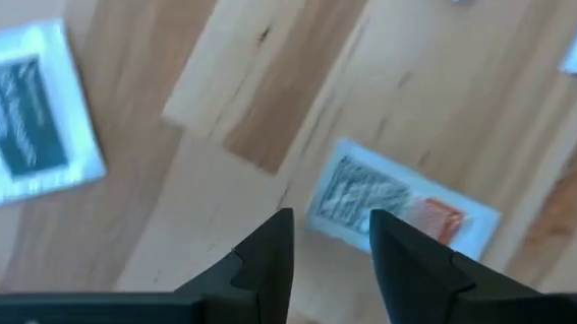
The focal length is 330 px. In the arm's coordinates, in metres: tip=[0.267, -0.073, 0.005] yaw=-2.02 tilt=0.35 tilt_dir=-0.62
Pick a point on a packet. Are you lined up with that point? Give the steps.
Packet: at (401, 203)
Going straight down, the gripper lands at: (333, 221)
Error right in the picture ≈ 0.025 m
Error up in the picture ≈ 0.006 m
Picture right, in the arm's axes = (cos(yaw), sin(yaw)) = (cos(-2.02), sin(-2.02)) = (-0.434, -0.901)
Picture up, in the arm's axes = (-sin(yaw), cos(yaw)) = (0.901, -0.434)
Move = error right × picture right + error up × picture up = 0.025 × (-0.434, -0.901) + 0.006 × (0.901, -0.434) = (-0.005, -0.025) m
Target = tip + move = (0.267, -0.073) + (-0.005, -0.025) = (0.262, -0.098) m
Distance to move = √((-0.005)² + (-0.025)²) = 0.025 m
Lined up (within 0.02 m)? 0.025 ≥ 0.02, so no
